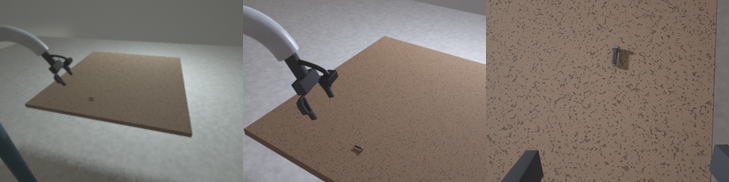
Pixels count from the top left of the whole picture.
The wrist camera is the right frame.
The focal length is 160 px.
For pixel column 490, row 44 versus the bolt near column 615, row 54, closer to the camera is the bolt near column 615, row 54.
Relative to the camera, pixel column 672, row 6 sits at a depth of 26.7 cm.
The vector from pixel column 672, row 6 to pixel column 680, row 71 has a length of 11.4 cm.
Between pixel column 680, row 71 and pixel column 499, row 38, the greater distance from the camera belongs to pixel column 499, row 38.
Pixel column 629, row 55 appears at a camera distance of 26.0 cm.
The z-distance from the camera to pixel column 592, row 85 is 25.8 cm.
